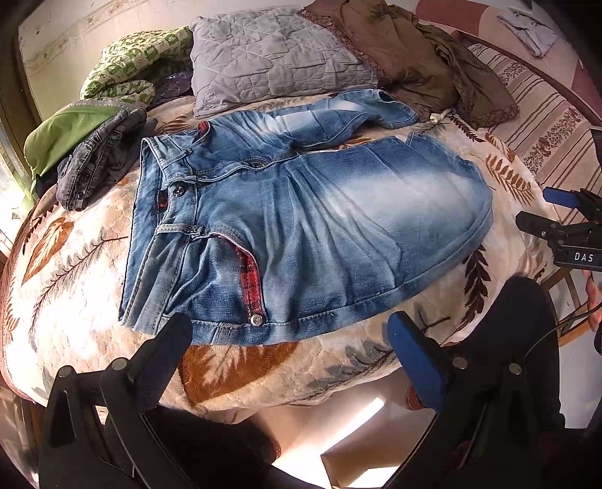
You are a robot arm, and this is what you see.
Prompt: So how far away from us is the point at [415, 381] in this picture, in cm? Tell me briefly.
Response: Looks like 7.0 cm.

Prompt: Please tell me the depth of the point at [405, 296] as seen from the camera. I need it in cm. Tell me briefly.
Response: Depth: 18.1 cm.

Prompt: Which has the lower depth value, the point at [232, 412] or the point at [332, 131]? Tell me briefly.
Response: The nearer one is the point at [232, 412].

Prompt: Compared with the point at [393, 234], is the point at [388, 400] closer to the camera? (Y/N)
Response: N

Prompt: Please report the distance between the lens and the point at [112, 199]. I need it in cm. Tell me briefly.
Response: I'd say 26.7 cm.

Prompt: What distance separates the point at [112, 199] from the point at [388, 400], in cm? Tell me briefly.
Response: About 70.7 cm apart.

